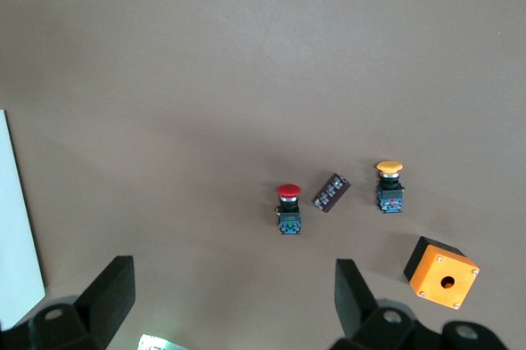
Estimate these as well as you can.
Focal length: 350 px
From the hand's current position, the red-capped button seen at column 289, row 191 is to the right.
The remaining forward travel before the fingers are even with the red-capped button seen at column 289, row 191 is 38cm.
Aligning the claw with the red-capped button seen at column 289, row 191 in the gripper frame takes 6cm right and 6cm down.
